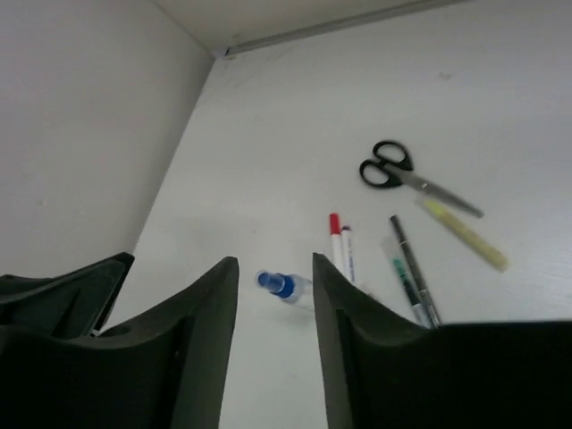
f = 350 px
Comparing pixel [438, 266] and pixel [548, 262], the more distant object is pixel [438, 266].
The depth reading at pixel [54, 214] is 61 centimetres.
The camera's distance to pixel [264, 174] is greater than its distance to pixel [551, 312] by 26 centimetres.
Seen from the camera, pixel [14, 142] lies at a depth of 56 centimetres.
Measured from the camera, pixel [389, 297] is 38 centimetres away.
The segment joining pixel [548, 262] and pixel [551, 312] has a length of 4 centimetres.
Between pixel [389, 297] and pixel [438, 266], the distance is 6 centimetres.
